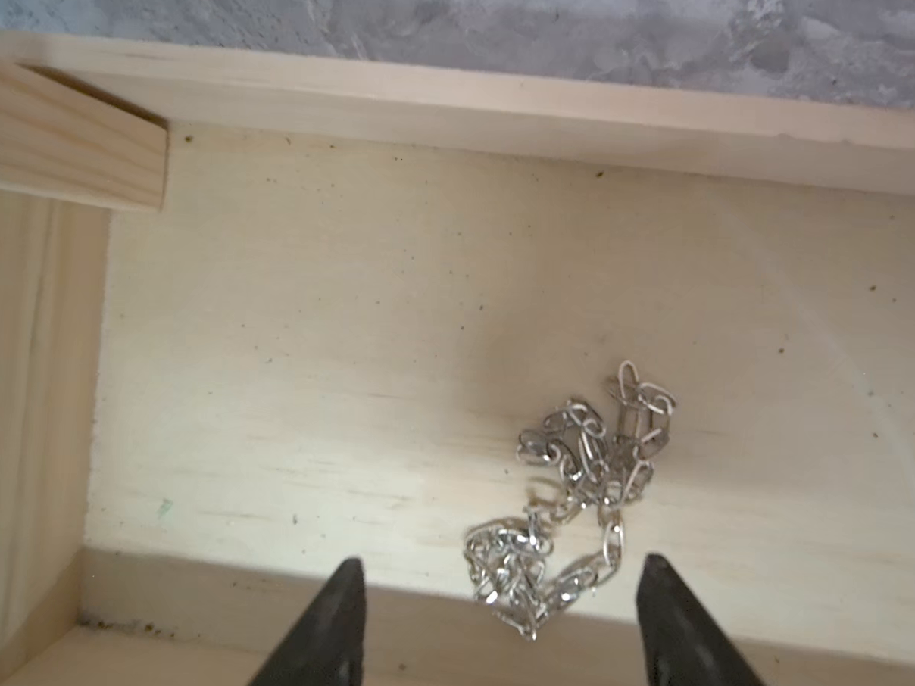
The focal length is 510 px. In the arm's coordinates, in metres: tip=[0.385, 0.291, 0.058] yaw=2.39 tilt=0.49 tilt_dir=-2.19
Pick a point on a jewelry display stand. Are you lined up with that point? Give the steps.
Jewelry display stand: at (519, 101)
Where the gripper would land: (522, 500)
Error right in the picture ≈ 0.001 m
Error up in the picture ≈ 0.088 m
Picture right, in the arm's axes = (cos(yaw), sin(yaw)) = (cos(2.39), sin(2.39)) = (-0.731, 0.683)
Picture up, in the arm's axes = (-sin(yaw), cos(yaw)) = (-0.683, -0.731)
Move = error right * picture right + error up * picture up = 0.001 * (-0.731, 0.683) + 0.088 * (-0.683, -0.731) = (-0.061, -0.064) m
Target = tip + move = (0.385, 0.291) + (-0.061, -0.064) = (0.324, 0.227) m
Length of the move = sqrt((-0.061)^2 + (-0.064)^2) = 0.088 m
Lined up (within 0.02 m)? 0.088 >= 0.02, so no
